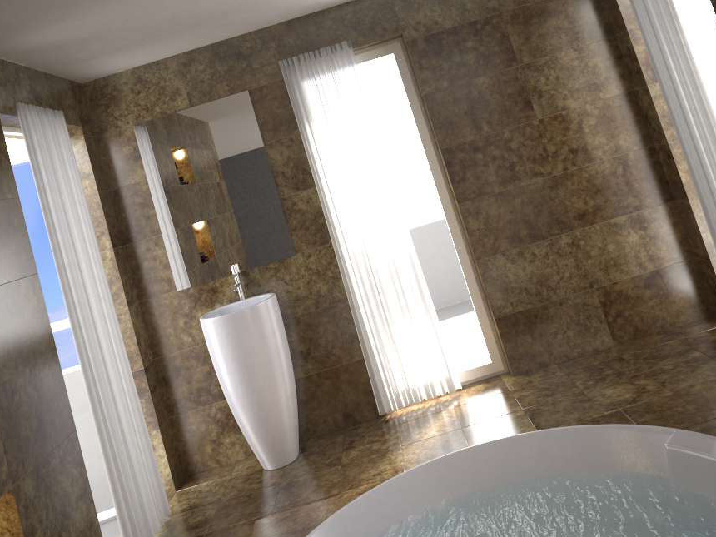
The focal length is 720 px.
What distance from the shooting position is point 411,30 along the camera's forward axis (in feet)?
14.3

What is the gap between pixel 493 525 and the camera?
2.93 meters

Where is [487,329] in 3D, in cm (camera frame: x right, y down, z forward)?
(80, 35, 472)

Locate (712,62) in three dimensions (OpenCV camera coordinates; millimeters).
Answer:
(2047, -1169, 4056)

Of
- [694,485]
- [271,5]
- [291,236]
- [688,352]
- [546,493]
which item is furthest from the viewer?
[291,236]

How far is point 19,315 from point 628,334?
3392 millimetres

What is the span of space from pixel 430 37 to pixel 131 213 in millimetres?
2185

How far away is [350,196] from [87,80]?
1.84 m

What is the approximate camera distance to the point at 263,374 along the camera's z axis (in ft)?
13.9

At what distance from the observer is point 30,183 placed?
14.0ft

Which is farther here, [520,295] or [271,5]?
[520,295]

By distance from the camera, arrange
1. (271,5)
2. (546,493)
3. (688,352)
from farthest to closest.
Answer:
(688,352) > (271,5) > (546,493)

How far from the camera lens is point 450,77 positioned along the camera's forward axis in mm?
4411

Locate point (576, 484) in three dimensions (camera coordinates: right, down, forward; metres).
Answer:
(0.82, 0.78, 3.04)

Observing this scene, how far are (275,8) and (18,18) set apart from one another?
1.54m

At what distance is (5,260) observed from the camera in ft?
10.2

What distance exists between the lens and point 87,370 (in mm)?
3576

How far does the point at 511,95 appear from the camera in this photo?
174 inches

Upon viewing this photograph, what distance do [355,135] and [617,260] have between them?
5.77 ft

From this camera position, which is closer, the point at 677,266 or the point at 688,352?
the point at 688,352

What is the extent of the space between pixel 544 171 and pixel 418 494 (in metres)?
2.14

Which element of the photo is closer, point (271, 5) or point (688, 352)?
point (271, 5)

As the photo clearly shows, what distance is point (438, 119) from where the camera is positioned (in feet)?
14.6
